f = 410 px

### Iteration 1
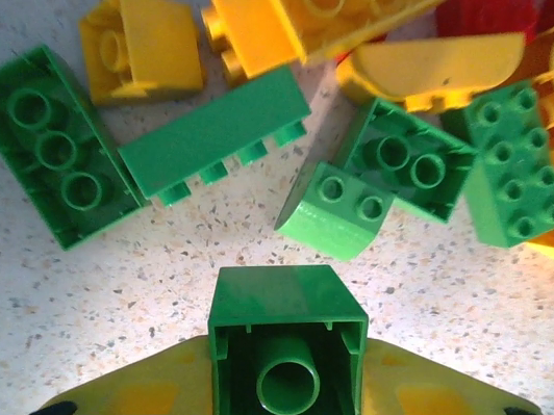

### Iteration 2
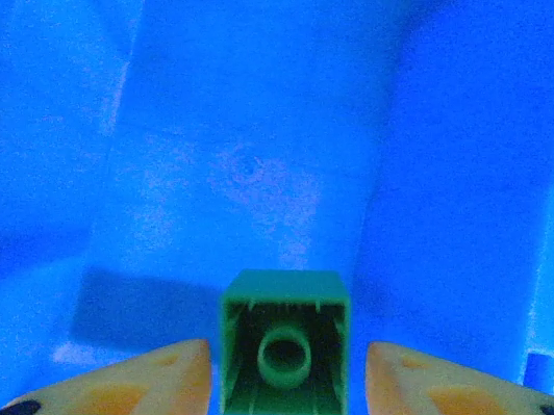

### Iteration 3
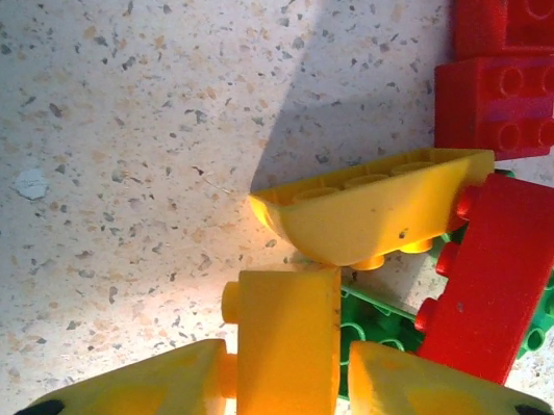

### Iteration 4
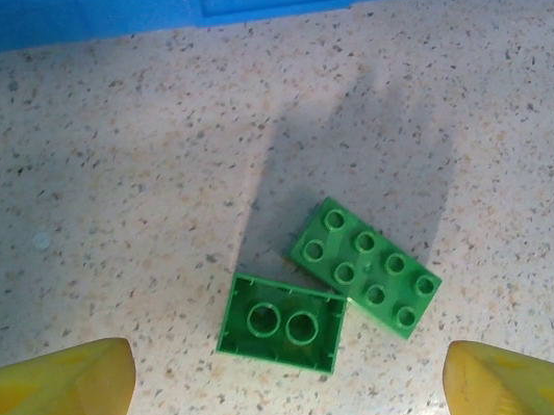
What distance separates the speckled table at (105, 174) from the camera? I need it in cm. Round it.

18

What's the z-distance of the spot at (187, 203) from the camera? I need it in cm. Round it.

19

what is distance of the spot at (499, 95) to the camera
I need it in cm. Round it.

22

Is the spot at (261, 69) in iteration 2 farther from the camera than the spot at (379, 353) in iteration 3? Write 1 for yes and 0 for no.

1

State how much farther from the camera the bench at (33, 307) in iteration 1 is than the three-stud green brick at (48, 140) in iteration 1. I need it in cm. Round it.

2

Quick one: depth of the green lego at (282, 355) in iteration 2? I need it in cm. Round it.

10

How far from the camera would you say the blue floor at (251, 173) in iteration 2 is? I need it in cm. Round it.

19

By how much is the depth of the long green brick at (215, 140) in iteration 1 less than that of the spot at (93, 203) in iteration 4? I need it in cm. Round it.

4

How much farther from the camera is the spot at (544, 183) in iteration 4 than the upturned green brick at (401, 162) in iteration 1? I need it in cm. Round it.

6

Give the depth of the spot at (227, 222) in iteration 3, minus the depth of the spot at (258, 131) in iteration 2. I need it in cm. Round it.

-7

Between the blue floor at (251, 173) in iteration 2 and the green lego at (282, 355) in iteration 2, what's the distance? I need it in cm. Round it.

11

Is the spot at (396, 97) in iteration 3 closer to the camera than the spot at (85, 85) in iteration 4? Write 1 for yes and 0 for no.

1

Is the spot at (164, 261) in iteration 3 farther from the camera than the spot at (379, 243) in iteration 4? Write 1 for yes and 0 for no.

0

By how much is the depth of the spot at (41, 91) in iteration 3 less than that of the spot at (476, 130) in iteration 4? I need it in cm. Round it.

11

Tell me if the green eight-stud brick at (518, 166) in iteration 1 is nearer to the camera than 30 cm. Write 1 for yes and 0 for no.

1

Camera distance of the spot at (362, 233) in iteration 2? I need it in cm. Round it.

20

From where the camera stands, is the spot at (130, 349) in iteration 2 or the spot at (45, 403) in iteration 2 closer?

spot at (45, 403) in iteration 2

